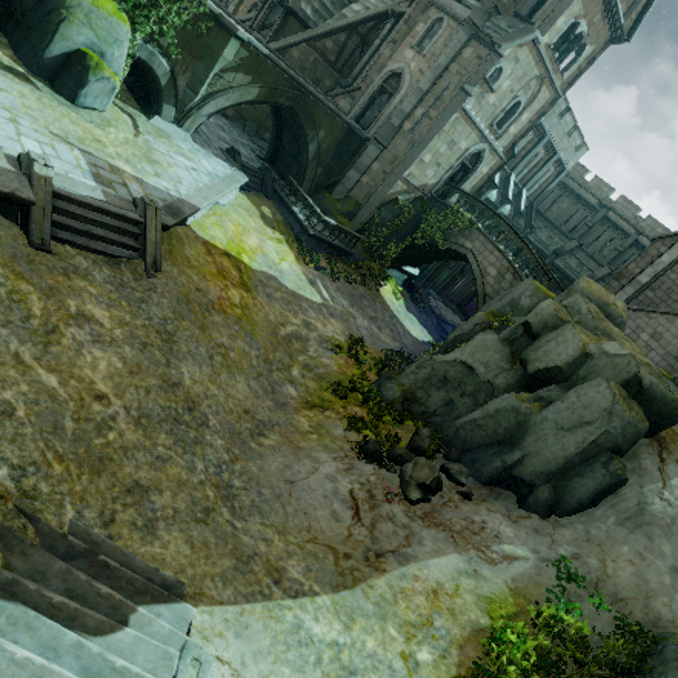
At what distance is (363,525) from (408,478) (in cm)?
194

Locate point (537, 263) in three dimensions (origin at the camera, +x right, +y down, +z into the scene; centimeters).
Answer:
(1052, -395, 2670)

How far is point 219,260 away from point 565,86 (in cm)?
2524

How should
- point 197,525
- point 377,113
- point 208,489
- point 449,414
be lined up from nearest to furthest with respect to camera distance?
point 197,525
point 208,489
point 449,414
point 377,113

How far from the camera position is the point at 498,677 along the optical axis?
9.02 m

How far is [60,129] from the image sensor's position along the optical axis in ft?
47.4

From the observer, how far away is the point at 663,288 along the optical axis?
2556cm

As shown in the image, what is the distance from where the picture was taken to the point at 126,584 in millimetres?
6871

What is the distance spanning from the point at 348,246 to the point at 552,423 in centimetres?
1748

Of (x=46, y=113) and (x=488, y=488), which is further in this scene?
(x=46, y=113)

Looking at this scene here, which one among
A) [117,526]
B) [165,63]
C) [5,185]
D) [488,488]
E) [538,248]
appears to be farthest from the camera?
[538,248]

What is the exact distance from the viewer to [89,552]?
22.4 ft

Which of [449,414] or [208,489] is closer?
[208,489]

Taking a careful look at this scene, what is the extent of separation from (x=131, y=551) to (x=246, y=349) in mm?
8080

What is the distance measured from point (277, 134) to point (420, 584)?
25.7 m

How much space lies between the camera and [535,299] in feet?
77.2

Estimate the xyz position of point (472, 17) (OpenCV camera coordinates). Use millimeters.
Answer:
(6717, -16196, 25690)

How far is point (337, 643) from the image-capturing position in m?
8.49

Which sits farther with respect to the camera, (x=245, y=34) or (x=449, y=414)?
(x=245, y=34)

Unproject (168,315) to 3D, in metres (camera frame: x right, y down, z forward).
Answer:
(-4.51, -0.58, 12.84)

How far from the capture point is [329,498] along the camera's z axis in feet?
38.3

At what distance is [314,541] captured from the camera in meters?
10.3

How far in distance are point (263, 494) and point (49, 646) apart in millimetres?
5787
